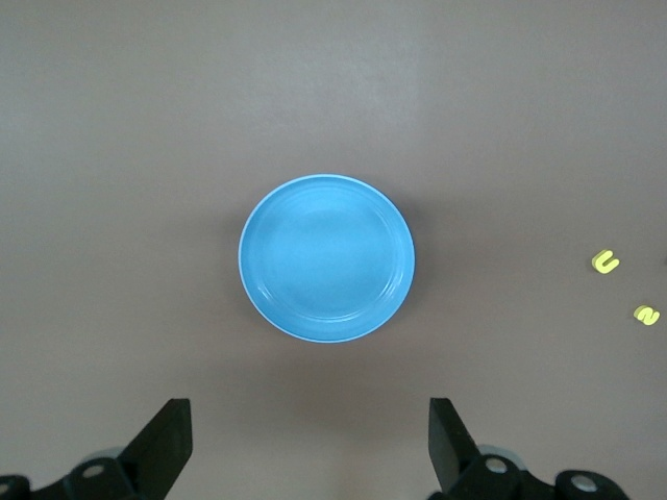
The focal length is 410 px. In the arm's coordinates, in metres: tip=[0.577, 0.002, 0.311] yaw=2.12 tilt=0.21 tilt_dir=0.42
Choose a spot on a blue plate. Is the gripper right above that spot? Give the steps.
Blue plate: at (327, 250)
Going straight down, the gripper lands at: (334, 228)
Offset right in the image ≈ -0.009 m
Offset up in the image ≈ -0.026 m
Image right, in the arm's axes = (cos(yaw), sin(yaw)) = (cos(2.12), sin(2.12)) = (-0.522, 0.853)
Image up, in the arm's axes = (-sin(yaw), cos(yaw)) = (-0.853, -0.522)
Move = offset right × image right + offset up × image up = -0.009 × (-0.522, 0.853) + (-0.026) × (-0.853, -0.522) = (0.027, 0.006) m
New position = tip + move = (0.577, 0.002) + (0.027, 0.006) = (0.604, 0.008) m
Length of the move = √(0.027² + 0.006²) = 0.028 m
Lined up (within 0.02 m)? 0.028 ≥ 0.02, so no
